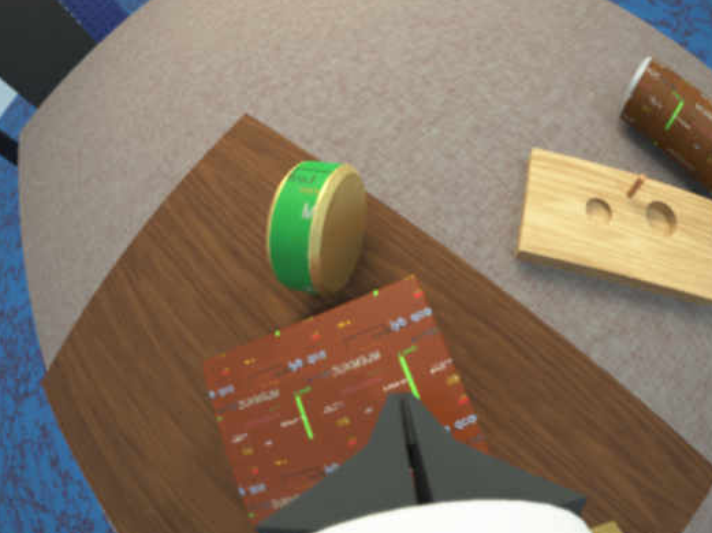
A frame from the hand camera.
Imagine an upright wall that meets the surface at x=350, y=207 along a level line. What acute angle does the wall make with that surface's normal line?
roughly 90°
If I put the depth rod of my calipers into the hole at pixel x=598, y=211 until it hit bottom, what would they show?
roughly 0.7 cm
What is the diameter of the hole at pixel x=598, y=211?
roughly 2.2 cm
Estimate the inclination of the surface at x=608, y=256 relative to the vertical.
roughly 90°
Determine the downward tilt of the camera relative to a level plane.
roughly 67°
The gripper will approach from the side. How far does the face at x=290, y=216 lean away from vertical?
roughly 74°
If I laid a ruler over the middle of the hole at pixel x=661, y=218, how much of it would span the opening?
roughly 3.0 cm
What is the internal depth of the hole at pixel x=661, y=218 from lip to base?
roughly 1.3 cm
